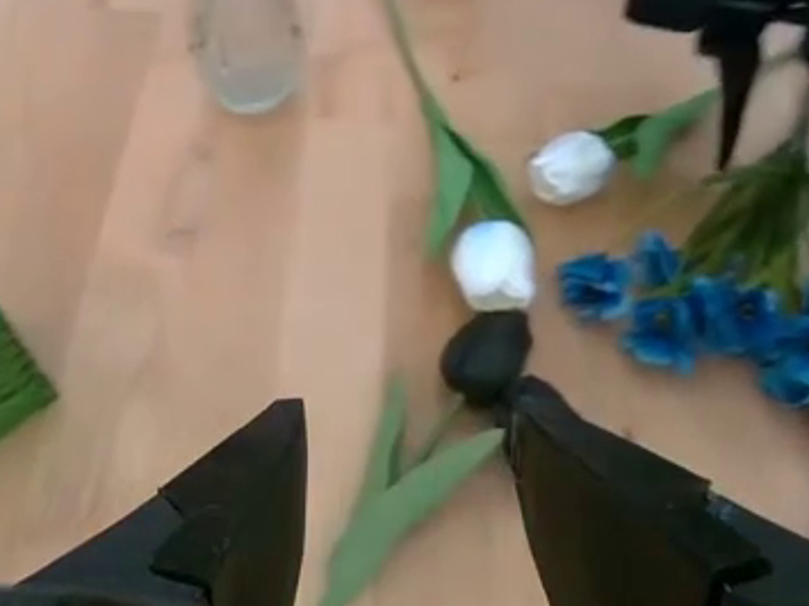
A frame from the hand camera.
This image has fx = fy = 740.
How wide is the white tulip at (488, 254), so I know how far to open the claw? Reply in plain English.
Something like 35 millimeters.
